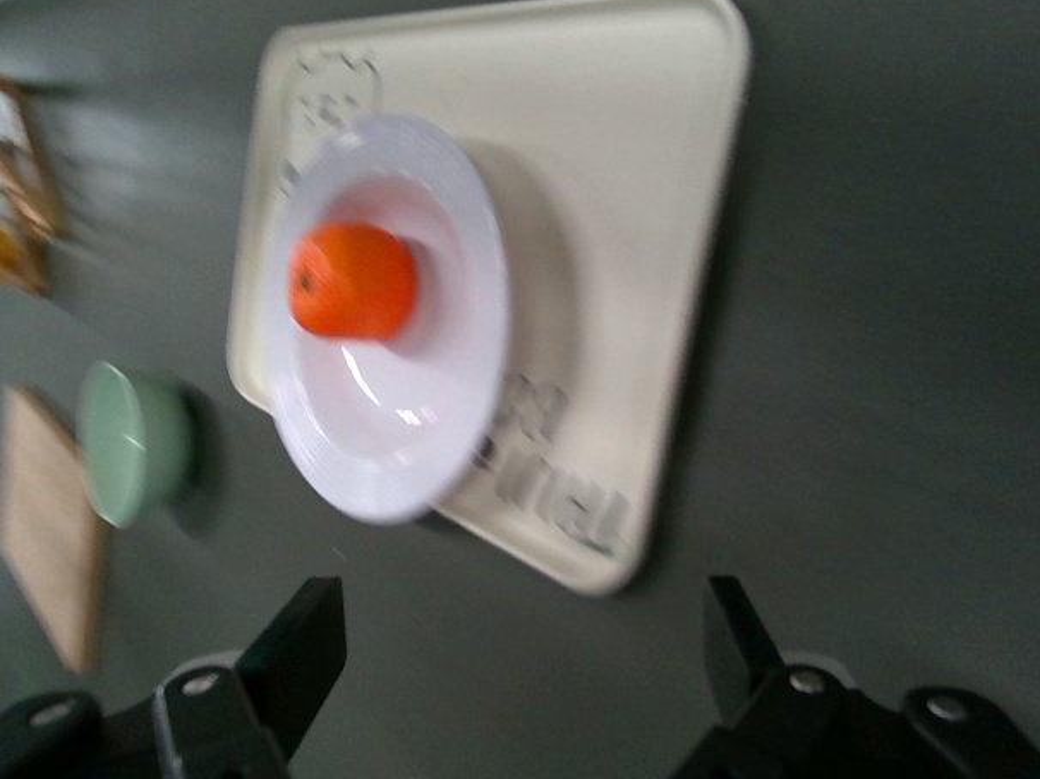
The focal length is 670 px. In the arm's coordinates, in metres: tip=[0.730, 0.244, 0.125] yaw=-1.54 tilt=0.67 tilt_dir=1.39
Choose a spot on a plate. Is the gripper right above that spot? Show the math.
Plate: pixel (472, 280)
Spot straight below the gripper: (728, 516)
Gap right in the image ≈ -0.119 m
Gap up in the image ≈ 0.106 m
Image right, in the arm's axes = (cos(yaw), sin(yaw)) = (cos(-1.54), sin(-1.54)) = (0.031, -1.000)
Image up, in the arm's axes = (-sin(yaw), cos(yaw)) = (1.000, 0.031)
Move = gap right × image right + gap up × image up = -0.119 × (0.031, -1.000) + 0.106 × (1.000, 0.031) = (0.102, 0.122) m
Target = tip + move = (0.730, 0.244) + (0.102, 0.122) = (0.832, 0.366) m
Length of the move = √(0.102² + 0.122²) = 0.159 m
Lined up (within 0.02 m)? 0.159 ≥ 0.02, so no
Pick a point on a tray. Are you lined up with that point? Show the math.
Tray: pixel (635, 162)
Spot straight below the gripper: (728, 516)
Gap right in the image ≈ -0.039 m
Gap up in the image ≈ 0.153 m
Image right, in the arm's axes = (cos(yaw), sin(yaw)) = (cos(-1.54), sin(-1.54)) = (0.031, -1.000)
Image up, in the arm's axes = (-sin(yaw), cos(yaw)) = (1.000, 0.031)
Move = gap right × image right + gap up × image up = -0.039 × (0.031, -1.000) + 0.153 × (1.000, 0.031) = (0.152, 0.044) m
Target = tip + move = (0.730, 0.244) + (0.152, 0.044) = (0.882, 0.288) m
Length of the move = √(0.152² + 0.044²) = 0.158 m
Lined up (within 0.02 m)? 0.158 ≥ 0.02, so no
